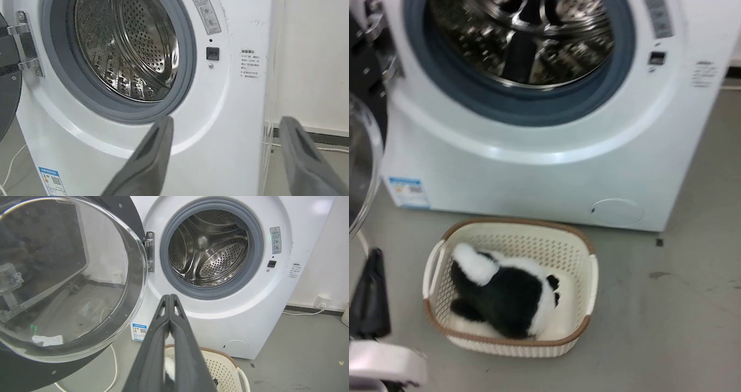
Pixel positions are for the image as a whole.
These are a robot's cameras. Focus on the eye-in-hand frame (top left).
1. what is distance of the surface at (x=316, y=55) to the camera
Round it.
85 cm
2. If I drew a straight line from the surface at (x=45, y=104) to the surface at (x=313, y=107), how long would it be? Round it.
84 cm
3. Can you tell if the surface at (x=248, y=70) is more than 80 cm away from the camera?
No
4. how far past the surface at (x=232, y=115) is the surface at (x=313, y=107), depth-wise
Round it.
45 cm
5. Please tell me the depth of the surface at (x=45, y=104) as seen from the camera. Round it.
67 cm
